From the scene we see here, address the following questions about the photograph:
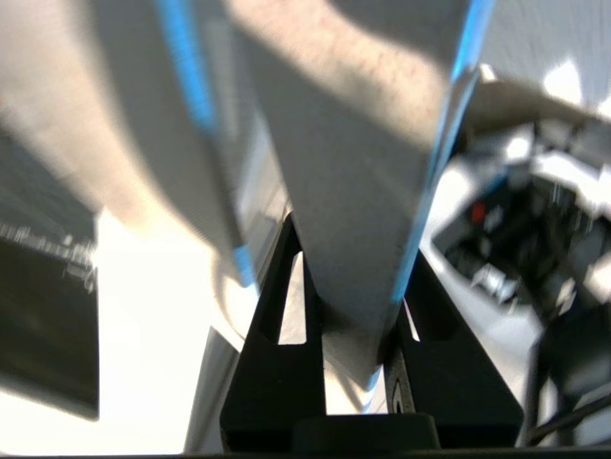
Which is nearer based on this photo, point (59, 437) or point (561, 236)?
point (59, 437)

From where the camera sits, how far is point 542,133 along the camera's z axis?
800 millimetres

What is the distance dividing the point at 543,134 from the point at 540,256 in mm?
251

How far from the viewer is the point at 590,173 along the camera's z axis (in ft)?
2.586

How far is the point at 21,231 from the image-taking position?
0.681m

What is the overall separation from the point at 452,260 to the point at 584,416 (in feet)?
1.591

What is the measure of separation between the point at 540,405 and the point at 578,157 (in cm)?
47.5

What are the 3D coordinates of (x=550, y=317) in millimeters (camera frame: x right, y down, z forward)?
(472, 169, 775)

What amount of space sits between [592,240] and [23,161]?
120.2 cm

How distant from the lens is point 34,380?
0.539m

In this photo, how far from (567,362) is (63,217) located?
88.2 centimetres

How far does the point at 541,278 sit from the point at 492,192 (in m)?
0.214

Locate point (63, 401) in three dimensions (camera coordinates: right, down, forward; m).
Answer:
(-0.317, 0.226, 0.527)

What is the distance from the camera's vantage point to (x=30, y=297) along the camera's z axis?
0.623 m

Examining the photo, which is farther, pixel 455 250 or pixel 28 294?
pixel 455 250

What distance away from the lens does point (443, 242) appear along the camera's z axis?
91.4cm

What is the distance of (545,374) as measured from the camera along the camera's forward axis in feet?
2.314

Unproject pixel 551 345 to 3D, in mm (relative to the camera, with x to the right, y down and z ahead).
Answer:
(443, 208, 726)

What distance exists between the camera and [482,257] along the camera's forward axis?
3.116 feet

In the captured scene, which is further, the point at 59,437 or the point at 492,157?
the point at 492,157

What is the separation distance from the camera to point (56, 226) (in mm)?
675
